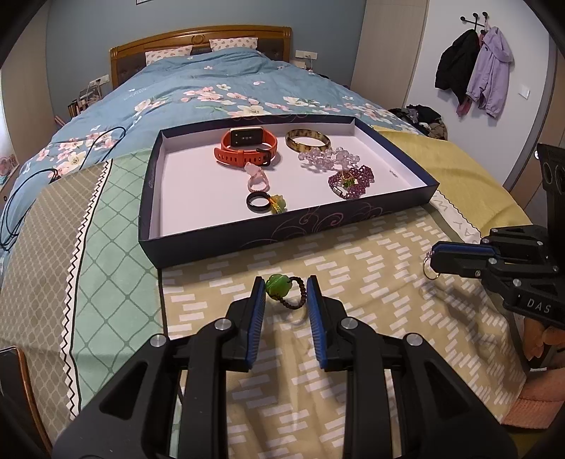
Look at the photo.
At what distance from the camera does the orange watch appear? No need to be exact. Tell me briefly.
About 22cm from the camera.
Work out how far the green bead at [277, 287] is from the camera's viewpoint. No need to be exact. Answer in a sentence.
The depth is 12cm.
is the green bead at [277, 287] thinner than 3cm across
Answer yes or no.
Yes
